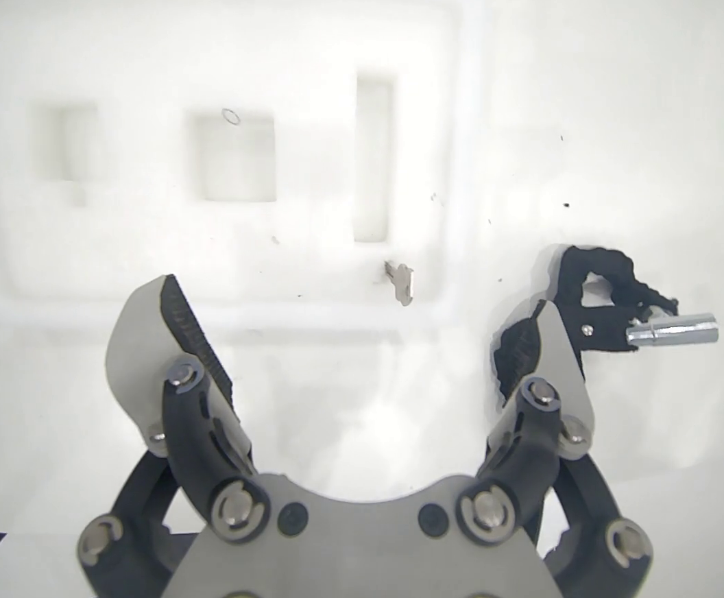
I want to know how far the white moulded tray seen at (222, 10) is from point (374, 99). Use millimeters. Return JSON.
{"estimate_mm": 96}
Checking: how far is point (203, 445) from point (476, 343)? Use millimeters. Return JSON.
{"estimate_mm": 235}
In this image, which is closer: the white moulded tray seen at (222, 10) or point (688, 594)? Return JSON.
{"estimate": "white moulded tray seen at (222, 10)"}
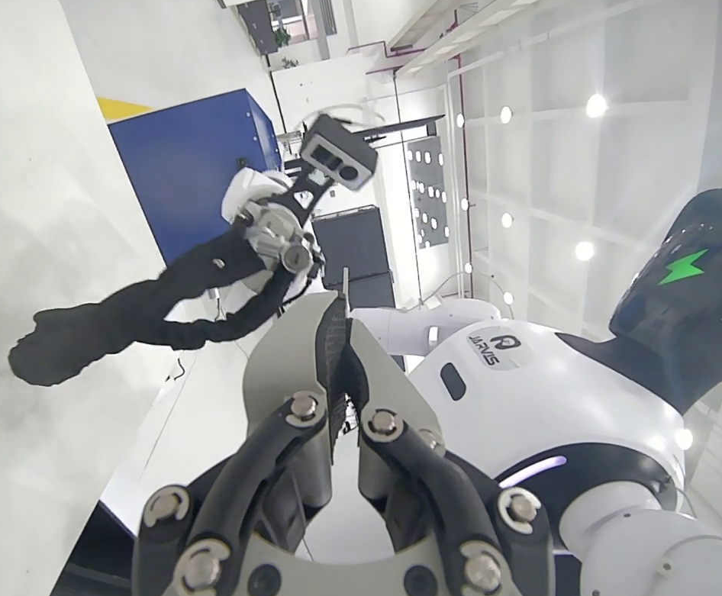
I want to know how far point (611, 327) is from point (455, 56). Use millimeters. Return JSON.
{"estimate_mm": 7701}
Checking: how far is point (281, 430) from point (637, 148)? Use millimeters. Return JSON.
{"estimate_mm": 5267}
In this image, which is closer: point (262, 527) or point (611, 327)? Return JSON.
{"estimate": "point (262, 527)"}
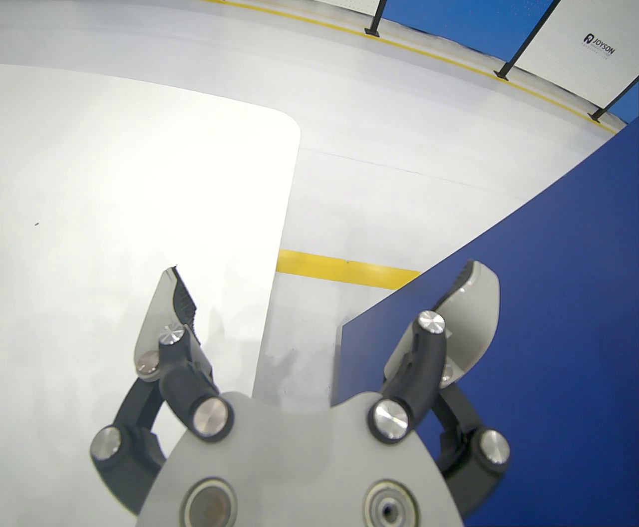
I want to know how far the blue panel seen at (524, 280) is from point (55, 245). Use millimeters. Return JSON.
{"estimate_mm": 424}
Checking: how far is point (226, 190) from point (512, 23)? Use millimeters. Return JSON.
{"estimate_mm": 3301}
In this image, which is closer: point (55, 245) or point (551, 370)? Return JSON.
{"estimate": "point (551, 370)"}
